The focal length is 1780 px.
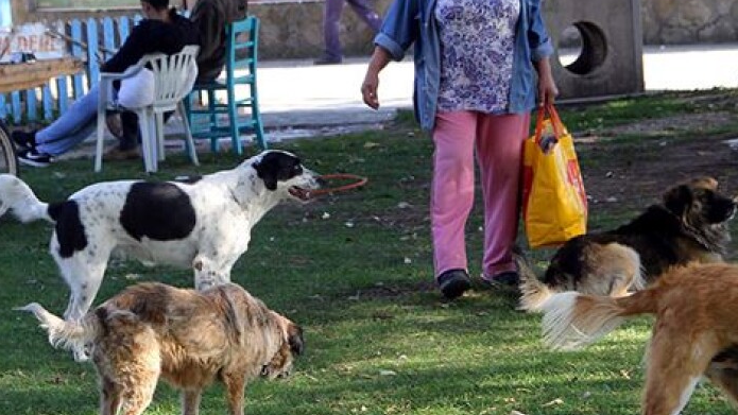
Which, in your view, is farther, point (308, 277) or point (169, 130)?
point (169, 130)

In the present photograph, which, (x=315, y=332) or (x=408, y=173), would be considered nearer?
(x=315, y=332)

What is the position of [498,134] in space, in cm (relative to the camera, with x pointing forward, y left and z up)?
(879, -64, 36)

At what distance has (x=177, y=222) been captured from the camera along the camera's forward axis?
28.1 feet

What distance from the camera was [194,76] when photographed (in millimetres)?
14199

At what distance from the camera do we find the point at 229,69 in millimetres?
14661

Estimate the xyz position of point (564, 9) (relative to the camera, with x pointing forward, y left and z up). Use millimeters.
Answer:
(17105, -1878, 1909)

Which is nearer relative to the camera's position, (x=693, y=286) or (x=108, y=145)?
(x=693, y=286)

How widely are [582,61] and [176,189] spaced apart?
9418 mm

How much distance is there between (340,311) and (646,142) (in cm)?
574

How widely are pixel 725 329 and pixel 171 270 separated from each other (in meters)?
5.70

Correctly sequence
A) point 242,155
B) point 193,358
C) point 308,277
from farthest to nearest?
point 242,155, point 308,277, point 193,358

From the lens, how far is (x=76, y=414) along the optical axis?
7.06 m

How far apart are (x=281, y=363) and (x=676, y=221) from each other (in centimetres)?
236

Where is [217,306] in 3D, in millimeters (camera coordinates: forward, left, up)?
(6526, 554, -360)

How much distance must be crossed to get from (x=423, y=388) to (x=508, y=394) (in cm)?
38

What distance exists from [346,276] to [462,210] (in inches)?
47.1

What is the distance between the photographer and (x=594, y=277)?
26.4 ft

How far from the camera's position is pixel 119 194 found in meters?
8.54

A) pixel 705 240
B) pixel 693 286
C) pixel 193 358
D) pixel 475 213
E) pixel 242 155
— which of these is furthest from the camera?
pixel 242 155

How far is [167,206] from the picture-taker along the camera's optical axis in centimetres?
854

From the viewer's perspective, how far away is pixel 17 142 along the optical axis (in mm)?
14457

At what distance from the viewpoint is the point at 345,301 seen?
913 centimetres
